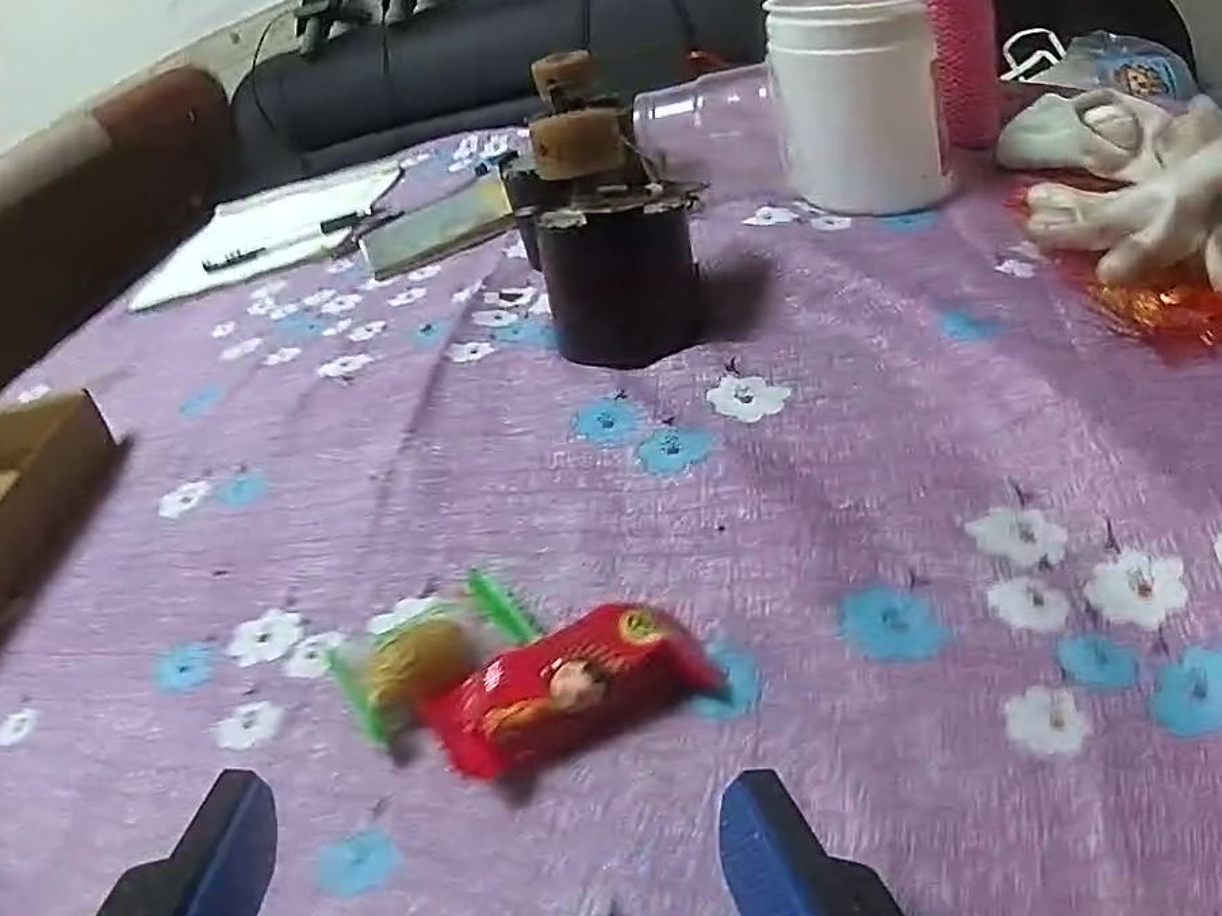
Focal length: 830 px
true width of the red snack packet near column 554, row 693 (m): 0.03
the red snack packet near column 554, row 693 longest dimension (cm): 6
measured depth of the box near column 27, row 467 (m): 0.33
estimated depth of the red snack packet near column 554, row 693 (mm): 182
